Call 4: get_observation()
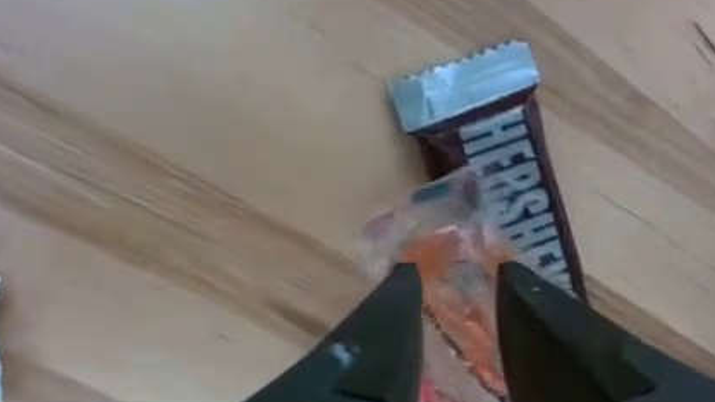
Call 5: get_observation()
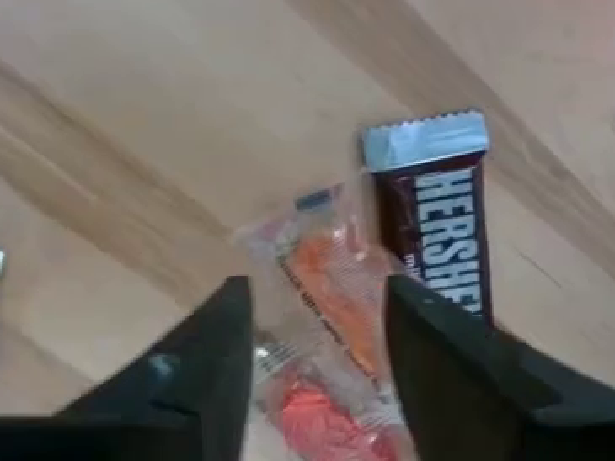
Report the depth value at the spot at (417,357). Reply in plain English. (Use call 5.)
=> Its depth is about 94 mm.
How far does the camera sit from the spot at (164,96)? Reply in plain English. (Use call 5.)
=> It's roughly 131 mm from the lens.
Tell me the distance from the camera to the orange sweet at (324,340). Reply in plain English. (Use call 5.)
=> 157 mm from the camera.
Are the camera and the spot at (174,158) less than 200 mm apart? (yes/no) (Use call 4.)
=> Yes.
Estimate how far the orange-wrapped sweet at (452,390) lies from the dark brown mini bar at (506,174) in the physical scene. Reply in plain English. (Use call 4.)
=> 57 mm
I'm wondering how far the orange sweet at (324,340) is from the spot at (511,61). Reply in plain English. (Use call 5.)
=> approx 90 mm
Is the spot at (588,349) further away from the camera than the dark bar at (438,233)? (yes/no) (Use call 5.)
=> Yes.
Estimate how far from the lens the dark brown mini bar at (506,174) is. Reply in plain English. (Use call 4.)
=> About 122 mm.
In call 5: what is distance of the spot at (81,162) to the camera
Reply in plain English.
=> 133 mm from the camera.
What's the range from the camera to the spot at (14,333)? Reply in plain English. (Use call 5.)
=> That's 144 mm.
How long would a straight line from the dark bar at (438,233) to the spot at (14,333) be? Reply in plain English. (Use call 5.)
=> approx 116 mm
